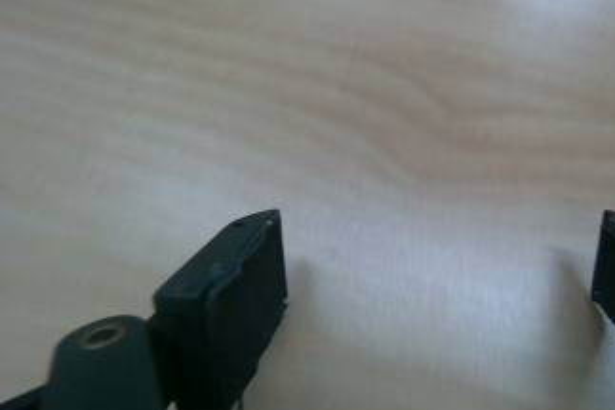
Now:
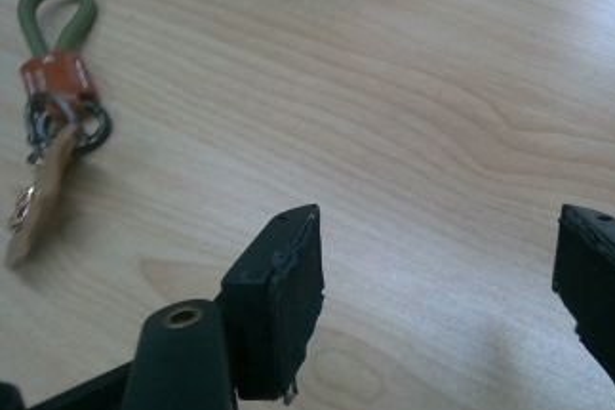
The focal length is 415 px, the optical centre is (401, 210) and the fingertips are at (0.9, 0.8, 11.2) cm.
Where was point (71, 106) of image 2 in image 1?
out of view
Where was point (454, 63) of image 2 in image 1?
[363, 31]
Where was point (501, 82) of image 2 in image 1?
[431, 52]
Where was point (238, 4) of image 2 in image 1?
out of view
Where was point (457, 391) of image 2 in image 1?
out of view
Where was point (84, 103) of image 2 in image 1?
out of view
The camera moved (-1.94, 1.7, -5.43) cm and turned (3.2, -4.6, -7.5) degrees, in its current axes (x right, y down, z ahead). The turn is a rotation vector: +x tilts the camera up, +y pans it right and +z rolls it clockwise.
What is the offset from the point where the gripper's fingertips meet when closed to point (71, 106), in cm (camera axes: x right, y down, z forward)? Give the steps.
Same point in image 1: out of view, so can't triangulate
Depth by eye ≈ 18.0 cm
Right of the camera ≈ -14.5 cm
Down from the camera ≈ -4.6 cm
From the fingertips = (right, down, depth) - fingertips = (-14.5, -4.6, 18.0) - (0.9, 0.8, 11.2) = (-15.4, -5.4, 6.8) cm
Between the fingers? no
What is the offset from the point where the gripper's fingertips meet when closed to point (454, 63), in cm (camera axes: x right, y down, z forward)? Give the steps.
Same point in image 1: (363, 31)
Lens distortion: small
With the camera's turn undone = (363, 31) rotated by (-3.2, 4.6, 7.5) degrees = (418, 57)
Shift in x = 418 - 454 = -36 px
Pixels from centre = 418 - 401 = 17 px
Depth = (focal length × move right - pixels from centre × move ahead) / shift = (415 × (-1.94) - 17 × (-5.43)) / (-36) = (-805.1 - (-92.31)) / (-36) = -712.79 / (-36) = 19.8 cm
Right of the camera = (x - centre x) × depth / focal length = (454 - 401) × 19.8 / 415 = 2.5 cm
Down from the camera = (y - centre y) × depth / focal length = (63 - 210) × 19.8 / 415 = -7.0 cm
From the fingertips = (right, down, depth) - fingertips = (2.5, -7.0, 19.8) - (0.9, 0.8, 11.2) = (1.6, -7.8, 8.6) cm
Between the fingers? no
